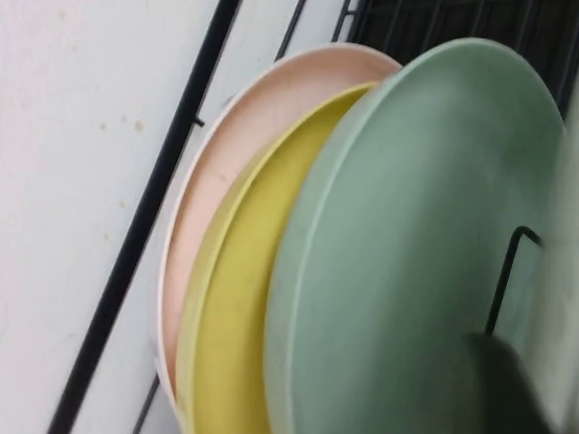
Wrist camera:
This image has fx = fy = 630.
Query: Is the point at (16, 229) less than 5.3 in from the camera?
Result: No.
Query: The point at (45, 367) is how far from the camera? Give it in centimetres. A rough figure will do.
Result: 35 cm.
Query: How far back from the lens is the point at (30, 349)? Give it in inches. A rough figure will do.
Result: 13 in.
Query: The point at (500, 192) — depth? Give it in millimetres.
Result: 293 mm.
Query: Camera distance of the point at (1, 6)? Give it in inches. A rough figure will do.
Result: 12 in.
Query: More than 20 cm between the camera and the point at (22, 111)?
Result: Yes.
